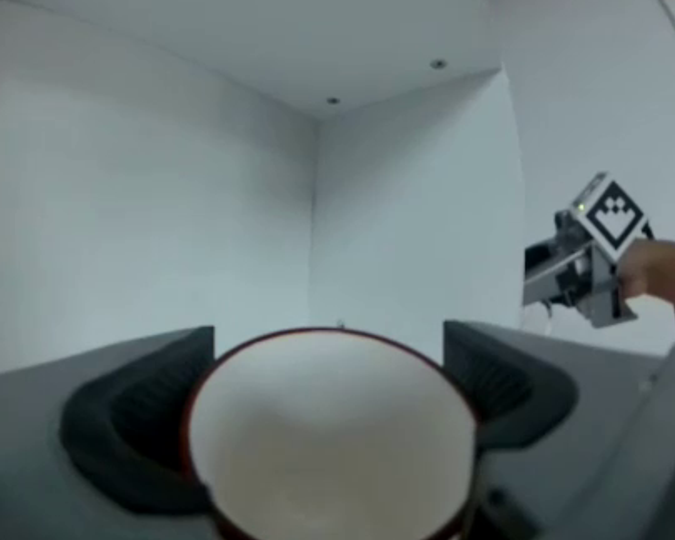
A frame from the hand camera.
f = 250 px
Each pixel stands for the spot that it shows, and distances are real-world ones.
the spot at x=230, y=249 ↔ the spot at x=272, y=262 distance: 5.8 cm.
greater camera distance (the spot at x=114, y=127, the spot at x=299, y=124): The spot at x=299, y=124.
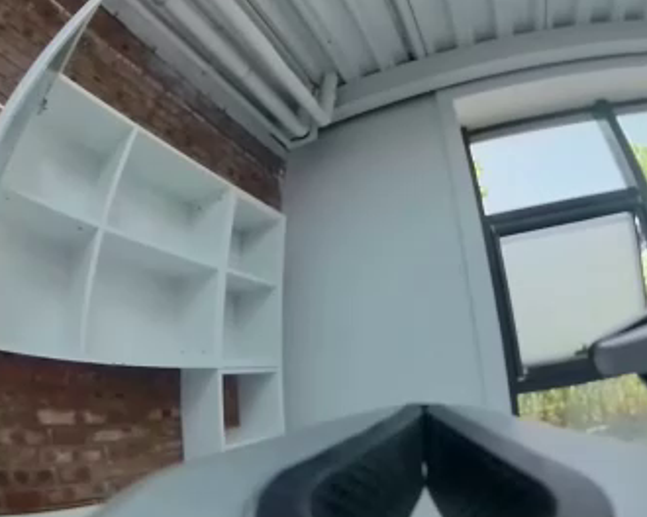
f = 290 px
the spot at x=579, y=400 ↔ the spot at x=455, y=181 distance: 131.6 cm.
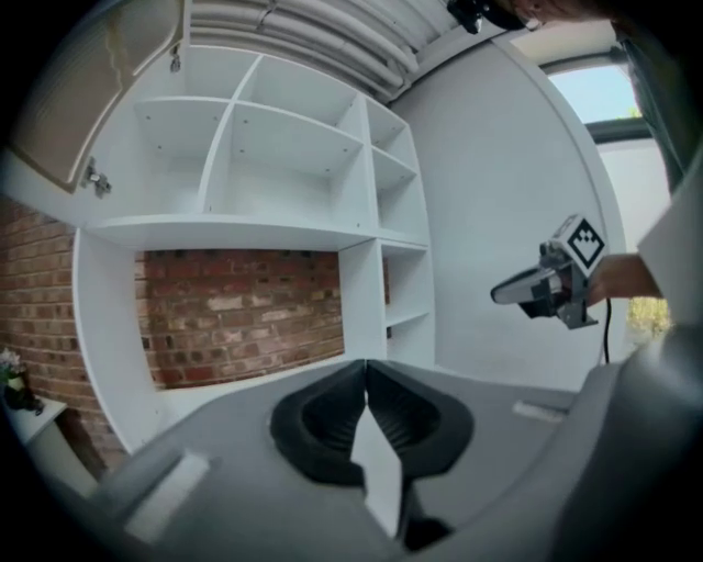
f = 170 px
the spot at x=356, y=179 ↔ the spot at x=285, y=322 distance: 57.4 cm.
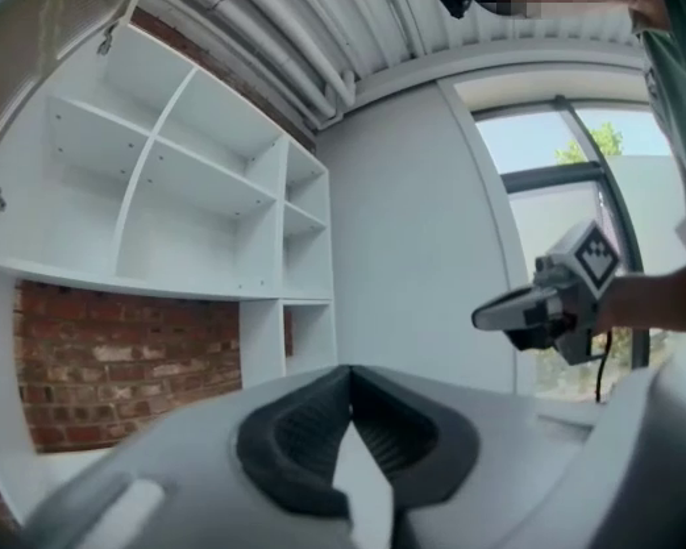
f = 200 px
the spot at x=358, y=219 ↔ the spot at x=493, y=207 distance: 75.1 cm.
